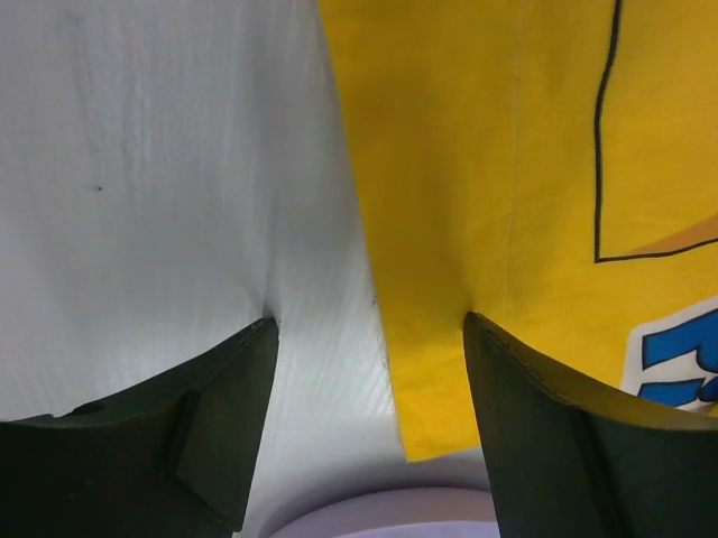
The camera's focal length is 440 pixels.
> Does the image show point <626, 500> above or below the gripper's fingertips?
below
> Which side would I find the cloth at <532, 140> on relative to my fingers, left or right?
right
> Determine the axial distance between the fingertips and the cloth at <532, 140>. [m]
about 0.019 m
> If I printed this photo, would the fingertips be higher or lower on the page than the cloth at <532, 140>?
lower
